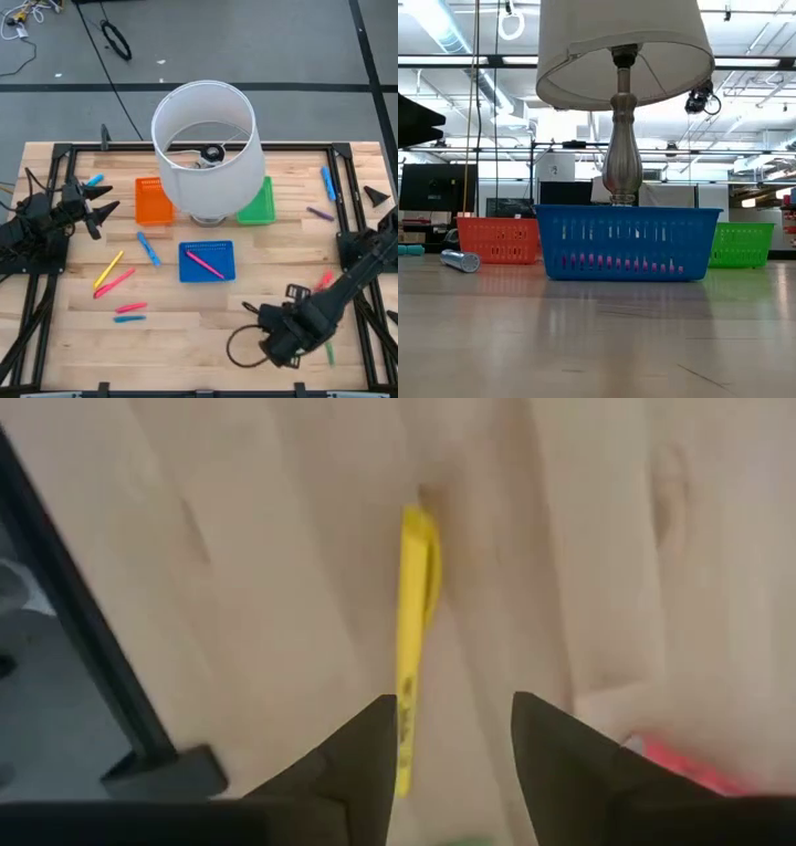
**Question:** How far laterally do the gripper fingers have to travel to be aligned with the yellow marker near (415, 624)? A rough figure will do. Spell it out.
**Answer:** one centimetre left

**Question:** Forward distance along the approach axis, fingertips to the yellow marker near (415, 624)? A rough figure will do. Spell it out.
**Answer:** eight centimetres

